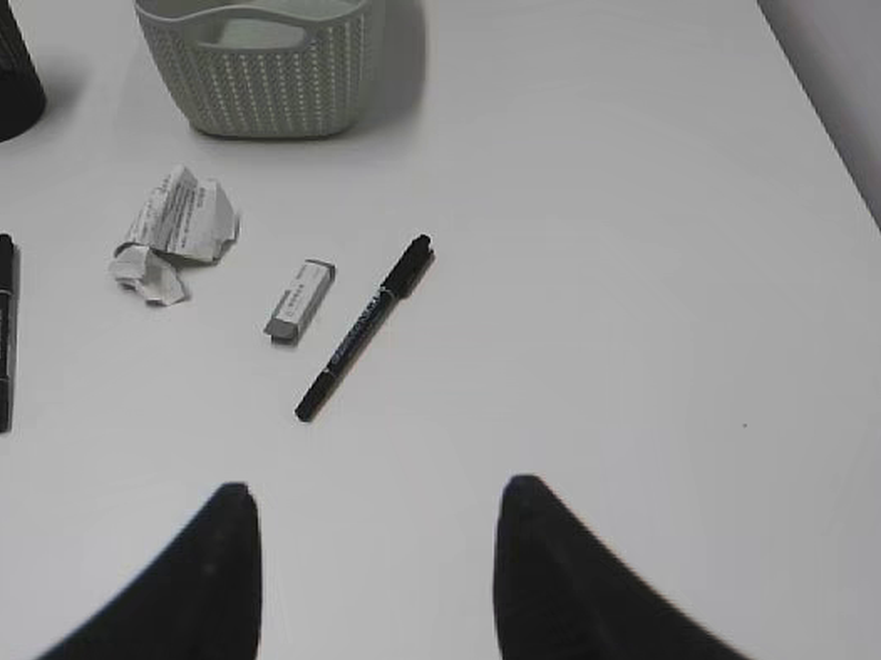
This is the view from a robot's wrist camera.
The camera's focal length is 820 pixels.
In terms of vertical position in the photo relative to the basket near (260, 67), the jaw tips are further down.
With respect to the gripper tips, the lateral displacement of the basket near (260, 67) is 6.2 centimetres left.
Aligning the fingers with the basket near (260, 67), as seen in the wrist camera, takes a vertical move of 3.5 centimetres up.
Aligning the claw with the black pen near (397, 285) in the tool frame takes 1.5 centimetres right and 6.9 centimetres down.
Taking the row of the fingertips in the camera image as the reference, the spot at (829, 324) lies above it.
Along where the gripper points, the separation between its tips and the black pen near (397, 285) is 32.6 centimetres.
